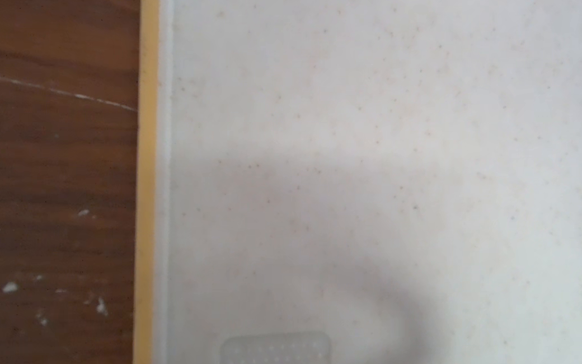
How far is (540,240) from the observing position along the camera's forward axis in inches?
4.77

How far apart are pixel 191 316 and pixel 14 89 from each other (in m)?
0.068

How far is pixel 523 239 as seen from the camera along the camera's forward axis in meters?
0.120

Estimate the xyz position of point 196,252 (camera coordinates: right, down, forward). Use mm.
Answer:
(-24, 18, 101)

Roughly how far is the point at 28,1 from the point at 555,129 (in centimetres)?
16.0

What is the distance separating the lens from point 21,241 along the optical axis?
9.6cm

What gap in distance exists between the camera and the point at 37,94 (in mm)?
98

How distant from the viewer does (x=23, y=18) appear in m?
0.098

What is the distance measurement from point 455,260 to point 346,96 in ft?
0.192

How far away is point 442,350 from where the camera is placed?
4.44 inches

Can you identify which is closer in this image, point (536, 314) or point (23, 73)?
point (23, 73)

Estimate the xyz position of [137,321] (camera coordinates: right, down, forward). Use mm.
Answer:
(-38, 33, 98)

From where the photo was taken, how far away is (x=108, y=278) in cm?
9.9

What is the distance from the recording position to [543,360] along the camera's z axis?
0.120 m

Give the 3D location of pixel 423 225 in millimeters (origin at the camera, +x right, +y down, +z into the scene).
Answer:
(41, 13, 113)

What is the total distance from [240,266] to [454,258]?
0.066 meters

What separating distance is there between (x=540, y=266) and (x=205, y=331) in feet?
0.359

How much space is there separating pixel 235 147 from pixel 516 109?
0.094 metres

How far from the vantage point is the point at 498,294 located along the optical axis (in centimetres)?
11.7
